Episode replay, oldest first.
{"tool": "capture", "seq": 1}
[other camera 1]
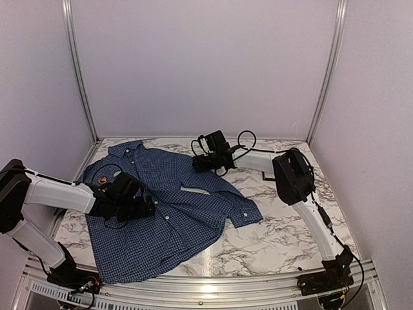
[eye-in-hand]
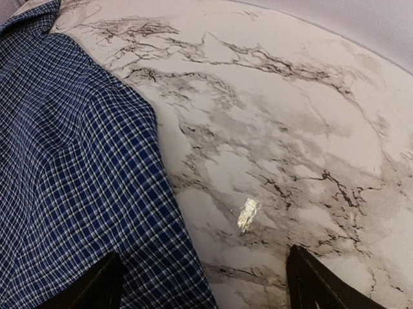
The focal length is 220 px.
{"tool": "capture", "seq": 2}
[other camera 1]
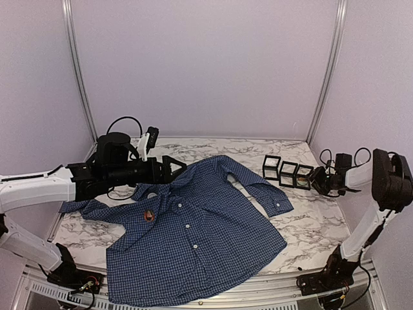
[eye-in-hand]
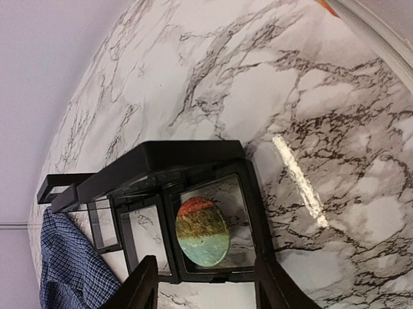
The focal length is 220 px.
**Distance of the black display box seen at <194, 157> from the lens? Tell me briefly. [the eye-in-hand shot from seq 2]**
Estimated at 8.8 centimeters.

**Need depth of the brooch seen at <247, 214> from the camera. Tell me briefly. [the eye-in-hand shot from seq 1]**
Around 10.8 centimeters.

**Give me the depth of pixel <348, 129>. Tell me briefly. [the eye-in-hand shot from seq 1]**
Somewhere near 11.9 centimeters.

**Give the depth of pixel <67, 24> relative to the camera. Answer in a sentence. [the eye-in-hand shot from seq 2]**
Its depth is about 27.0 centimeters.

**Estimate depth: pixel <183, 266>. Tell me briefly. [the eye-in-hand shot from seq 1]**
Roughly 9.0 centimeters.

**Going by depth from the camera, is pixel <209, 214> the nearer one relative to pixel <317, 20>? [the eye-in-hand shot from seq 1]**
yes

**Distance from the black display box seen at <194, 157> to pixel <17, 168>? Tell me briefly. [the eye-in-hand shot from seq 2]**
Approximately 65.5 centimeters.

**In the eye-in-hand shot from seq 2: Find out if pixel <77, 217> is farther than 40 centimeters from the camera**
no

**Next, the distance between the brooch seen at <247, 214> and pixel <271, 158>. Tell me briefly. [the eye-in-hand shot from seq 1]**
Estimated: 3.3 centimeters.

